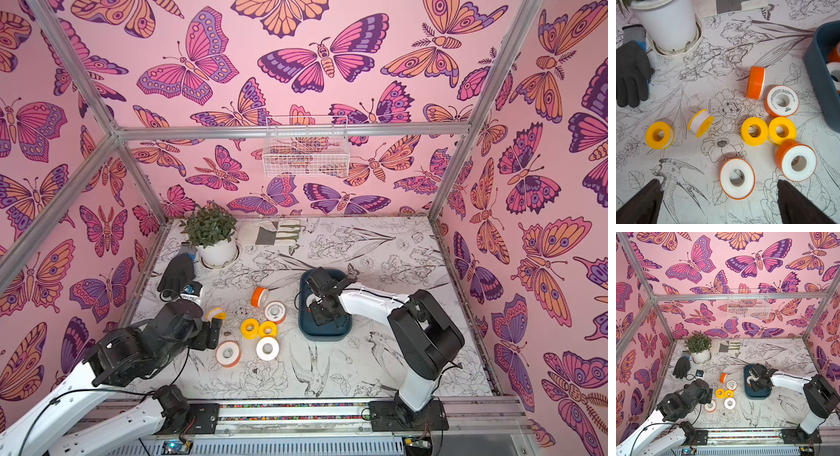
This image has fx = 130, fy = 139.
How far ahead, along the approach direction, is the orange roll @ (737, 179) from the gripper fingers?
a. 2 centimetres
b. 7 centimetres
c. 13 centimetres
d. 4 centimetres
c.
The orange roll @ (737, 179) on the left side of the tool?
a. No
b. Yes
a.
